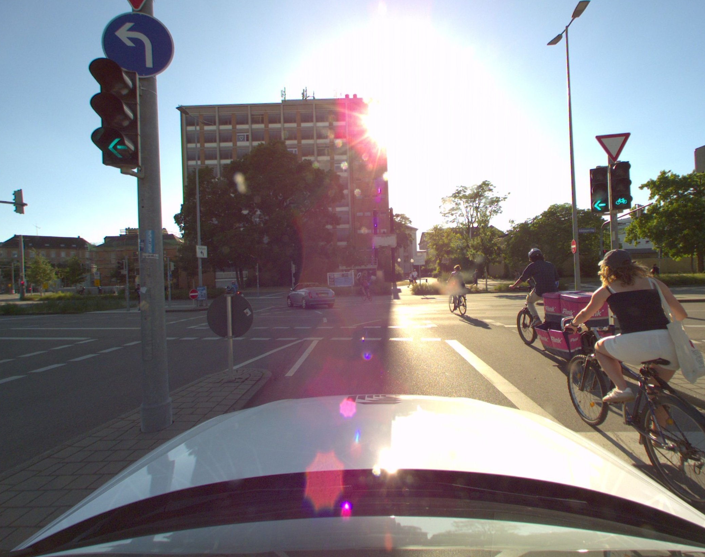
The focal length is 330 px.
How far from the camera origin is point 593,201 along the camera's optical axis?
18.7 feet

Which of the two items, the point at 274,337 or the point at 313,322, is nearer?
the point at 274,337

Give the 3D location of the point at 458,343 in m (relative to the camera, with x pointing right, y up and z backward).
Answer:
(2.18, -1.31, -6.62)

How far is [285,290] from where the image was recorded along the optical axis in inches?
1588

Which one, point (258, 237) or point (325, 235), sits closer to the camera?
point (258, 237)

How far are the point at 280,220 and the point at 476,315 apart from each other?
107ft

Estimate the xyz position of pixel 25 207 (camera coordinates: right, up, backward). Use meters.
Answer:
(-15.93, 3.42, -16.78)

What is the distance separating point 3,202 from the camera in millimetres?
15992

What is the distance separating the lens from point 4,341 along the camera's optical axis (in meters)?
10.3

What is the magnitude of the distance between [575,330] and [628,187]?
13.3 ft

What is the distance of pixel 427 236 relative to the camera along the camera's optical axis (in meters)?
67.5

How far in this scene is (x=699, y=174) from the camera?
34.2m

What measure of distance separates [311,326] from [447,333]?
421 centimetres

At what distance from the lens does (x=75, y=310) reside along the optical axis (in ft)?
73.1

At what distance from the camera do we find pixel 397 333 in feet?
26.3

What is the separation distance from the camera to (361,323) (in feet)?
33.7

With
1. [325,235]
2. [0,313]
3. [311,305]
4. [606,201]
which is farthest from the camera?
[325,235]

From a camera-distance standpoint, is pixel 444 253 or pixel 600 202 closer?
pixel 600 202

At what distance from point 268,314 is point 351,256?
17013 mm

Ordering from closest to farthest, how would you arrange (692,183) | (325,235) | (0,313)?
(0,313), (692,183), (325,235)

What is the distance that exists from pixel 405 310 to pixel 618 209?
29.3 feet

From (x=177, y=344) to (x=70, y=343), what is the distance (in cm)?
344

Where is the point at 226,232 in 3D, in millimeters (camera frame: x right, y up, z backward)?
(-14730, 5315, -39244)
